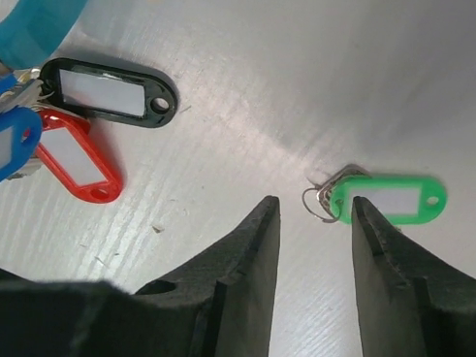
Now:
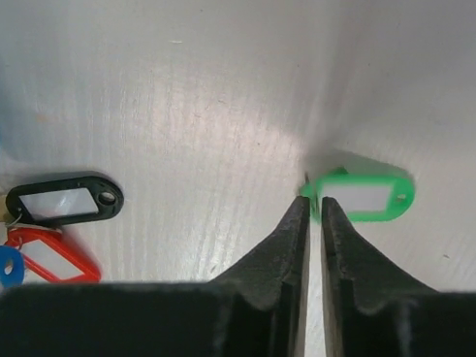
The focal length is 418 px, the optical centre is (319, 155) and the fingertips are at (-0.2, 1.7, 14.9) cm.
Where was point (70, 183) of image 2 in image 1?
[126, 75]
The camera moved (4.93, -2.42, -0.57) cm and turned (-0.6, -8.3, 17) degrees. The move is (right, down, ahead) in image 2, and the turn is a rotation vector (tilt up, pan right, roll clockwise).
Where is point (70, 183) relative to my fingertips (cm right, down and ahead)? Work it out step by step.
Match in image 1: (126, 75)
Lens distortion: small
Without the rotation = (126, 75) rotated by (0.6, 8.3, -17) degrees = (180, 123)
Shift in x = 180 - 70 = 110 px
Pixels from centre = 180 - 319 = -139 px
Depth = (focal length * move right - pixels from centre * move ahead) / shift = (418 * 4.93 - (-139) * (-0.57)) / 110 = (2060.74 - 79.23) / 110 = 1981.51 / 110 = 18.0 cm
Right of the camera: about -10.9 cm
Down from the camera: about 1.2 cm
From the fingertips = (right, down, depth) - fingertips = (-10.9, 1.2, 18.0) - (-0.2, 1.7, 14.9) = (-10.7, -0.5, 3.1) cm
Between the fingers? no
